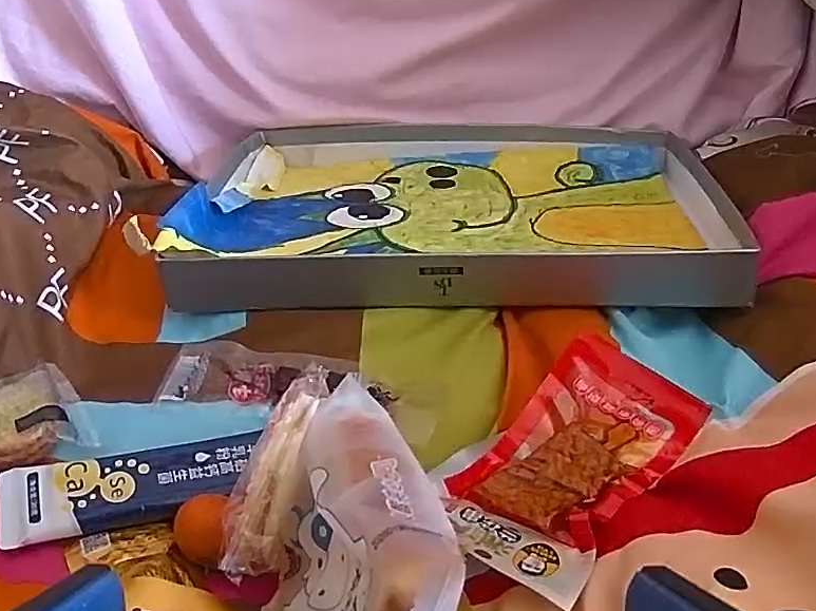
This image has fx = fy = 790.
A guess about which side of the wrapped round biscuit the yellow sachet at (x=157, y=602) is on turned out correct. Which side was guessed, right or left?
right
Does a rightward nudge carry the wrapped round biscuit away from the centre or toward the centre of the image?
toward the centre
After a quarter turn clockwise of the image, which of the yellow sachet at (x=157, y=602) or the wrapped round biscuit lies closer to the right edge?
the wrapped round biscuit
